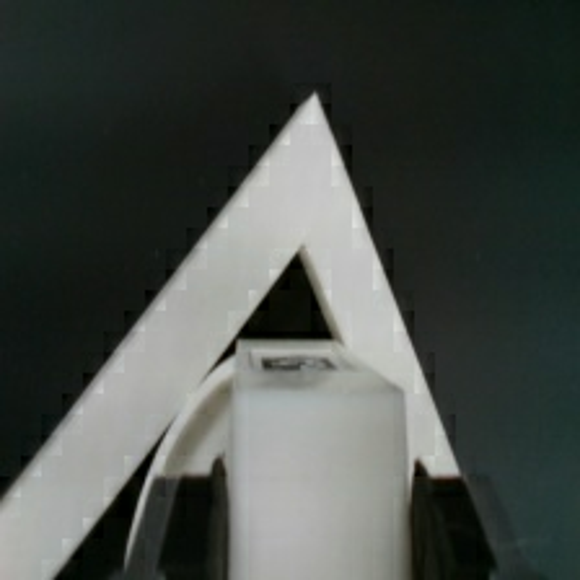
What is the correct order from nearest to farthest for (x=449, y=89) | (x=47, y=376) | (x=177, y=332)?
1. (x=177, y=332)
2. (x=47, y=376)
3. (x=449, y=89)

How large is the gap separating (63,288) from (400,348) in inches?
5.06

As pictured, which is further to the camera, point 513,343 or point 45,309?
point 513,343

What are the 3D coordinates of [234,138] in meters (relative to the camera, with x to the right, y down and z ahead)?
(-0.024, -0.033, 0.164)

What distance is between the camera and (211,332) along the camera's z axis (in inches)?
5.46

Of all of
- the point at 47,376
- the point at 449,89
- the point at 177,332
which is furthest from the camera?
the point at 449,89

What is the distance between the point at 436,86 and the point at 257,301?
9.8 centimetres

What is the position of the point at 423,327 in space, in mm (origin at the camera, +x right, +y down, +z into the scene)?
(59, 11, 187)

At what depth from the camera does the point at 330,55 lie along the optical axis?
6.65 inches

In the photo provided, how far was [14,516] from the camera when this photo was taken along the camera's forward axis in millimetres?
130

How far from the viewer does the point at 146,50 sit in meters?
0.156

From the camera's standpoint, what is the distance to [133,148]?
158 mm

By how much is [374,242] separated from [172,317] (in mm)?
89

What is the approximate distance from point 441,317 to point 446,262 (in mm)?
14

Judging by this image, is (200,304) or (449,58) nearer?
(200,304)

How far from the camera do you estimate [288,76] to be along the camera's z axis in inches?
6.55

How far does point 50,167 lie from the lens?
0.153 m

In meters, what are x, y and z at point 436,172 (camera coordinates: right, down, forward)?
(0.063, -0.028, 0.182)

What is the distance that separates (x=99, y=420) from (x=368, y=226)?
0.113 metres

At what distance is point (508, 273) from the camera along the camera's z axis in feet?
0.633

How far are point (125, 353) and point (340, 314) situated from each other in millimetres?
73

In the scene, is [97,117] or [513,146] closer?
[97,117]

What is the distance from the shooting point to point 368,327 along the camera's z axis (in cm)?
15.0
